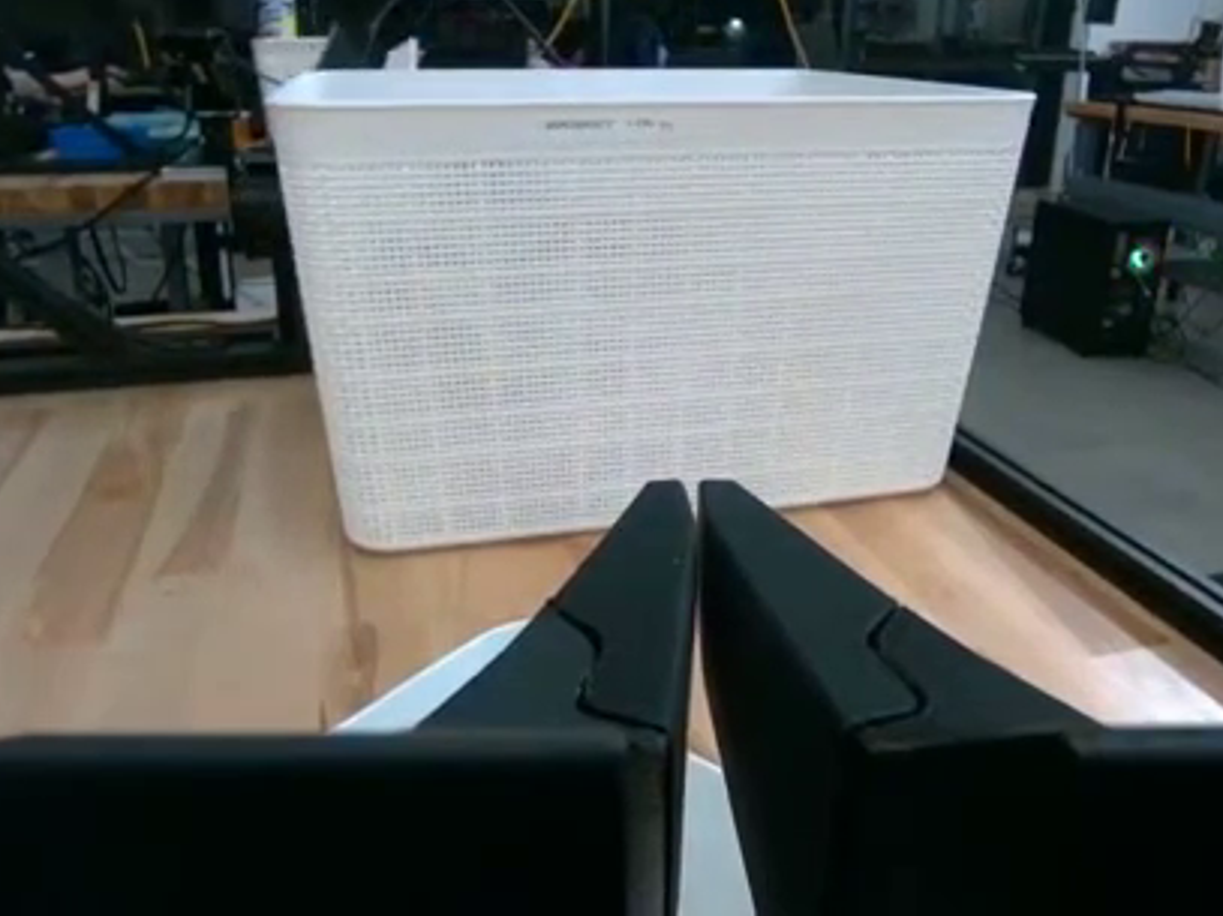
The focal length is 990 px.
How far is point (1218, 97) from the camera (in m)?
3.217
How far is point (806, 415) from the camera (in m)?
0.511
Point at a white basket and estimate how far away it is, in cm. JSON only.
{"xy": [647, 265], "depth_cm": 45.2}
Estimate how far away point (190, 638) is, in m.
0.418
